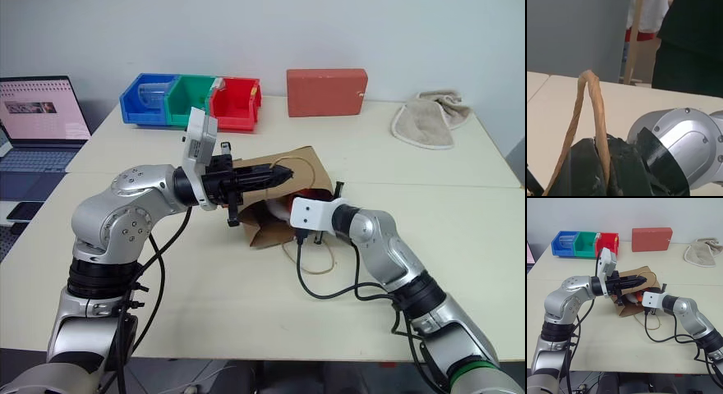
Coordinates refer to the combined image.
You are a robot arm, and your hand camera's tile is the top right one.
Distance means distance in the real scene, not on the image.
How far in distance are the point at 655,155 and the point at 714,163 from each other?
45 millimetres

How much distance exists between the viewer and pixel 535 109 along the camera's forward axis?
1.742 ft

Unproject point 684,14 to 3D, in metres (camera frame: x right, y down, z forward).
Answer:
(0.160, -0.231, 0.921)

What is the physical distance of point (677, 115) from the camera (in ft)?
0.757

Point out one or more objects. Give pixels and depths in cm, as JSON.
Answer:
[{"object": "handle", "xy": [599, 115], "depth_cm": 7.8}]

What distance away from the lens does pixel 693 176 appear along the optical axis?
22.5 centimetres

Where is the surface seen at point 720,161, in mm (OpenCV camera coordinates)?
(68, 46, 235)

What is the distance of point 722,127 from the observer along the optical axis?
0.794 feet

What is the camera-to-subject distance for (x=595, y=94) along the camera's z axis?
0.261 ft

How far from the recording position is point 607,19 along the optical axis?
1.018m

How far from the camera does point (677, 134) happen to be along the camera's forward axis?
0.222m

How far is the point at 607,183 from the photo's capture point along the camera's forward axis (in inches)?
2.65
